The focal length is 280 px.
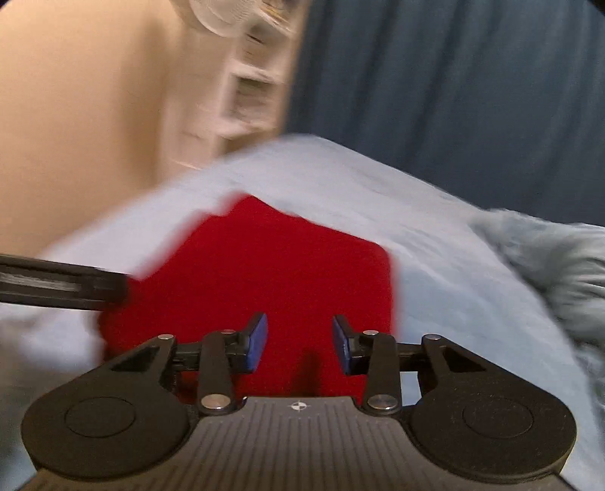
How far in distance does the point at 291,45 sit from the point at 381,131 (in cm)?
60.1

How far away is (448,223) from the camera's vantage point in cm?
84.0

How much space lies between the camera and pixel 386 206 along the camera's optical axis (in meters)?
0.775

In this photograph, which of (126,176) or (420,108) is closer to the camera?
(126,176)

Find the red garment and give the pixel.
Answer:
[272, 272]

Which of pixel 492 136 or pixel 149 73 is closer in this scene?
pixel 149 73

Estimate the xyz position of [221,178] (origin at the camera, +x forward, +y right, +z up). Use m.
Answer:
(0.597, -0.179, 0.169)

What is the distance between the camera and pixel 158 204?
443 millimetres

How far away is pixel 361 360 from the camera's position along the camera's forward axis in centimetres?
9.4

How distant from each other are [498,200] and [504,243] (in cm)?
51.0

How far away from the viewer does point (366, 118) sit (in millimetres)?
1173

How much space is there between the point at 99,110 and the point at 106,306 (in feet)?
2.675

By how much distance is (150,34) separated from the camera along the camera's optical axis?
0.599 metres

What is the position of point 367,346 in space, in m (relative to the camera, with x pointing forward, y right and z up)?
(0.097, 0.024, -0.034)

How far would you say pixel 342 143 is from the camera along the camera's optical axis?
1.267 metres

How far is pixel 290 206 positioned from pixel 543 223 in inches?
32.58

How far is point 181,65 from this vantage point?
2.132 ft

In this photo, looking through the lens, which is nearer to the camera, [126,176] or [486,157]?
[126,176]
